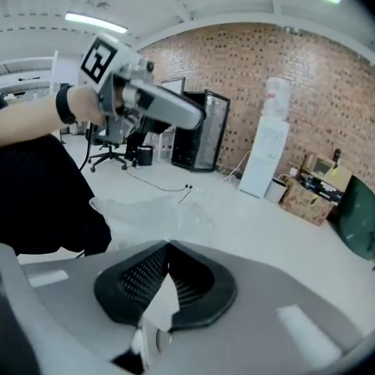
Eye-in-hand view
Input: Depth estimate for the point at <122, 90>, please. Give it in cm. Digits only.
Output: 10
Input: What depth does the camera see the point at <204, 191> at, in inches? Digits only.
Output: 47
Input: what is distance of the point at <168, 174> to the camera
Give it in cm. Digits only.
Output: 142
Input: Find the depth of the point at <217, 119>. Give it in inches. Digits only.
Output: 55
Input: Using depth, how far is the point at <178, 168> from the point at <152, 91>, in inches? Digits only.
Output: 62
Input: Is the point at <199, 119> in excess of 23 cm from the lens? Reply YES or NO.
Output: NO
